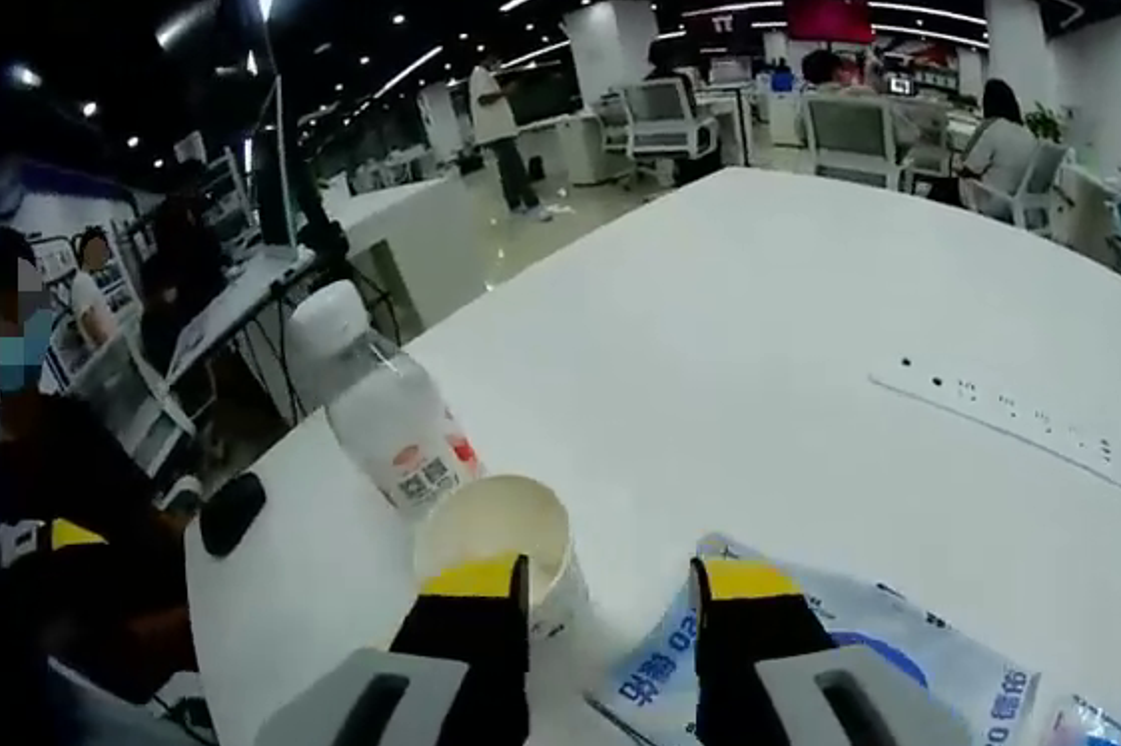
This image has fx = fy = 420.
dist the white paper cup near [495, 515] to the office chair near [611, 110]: 389.5 cm
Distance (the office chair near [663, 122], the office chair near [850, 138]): 138.6 cm
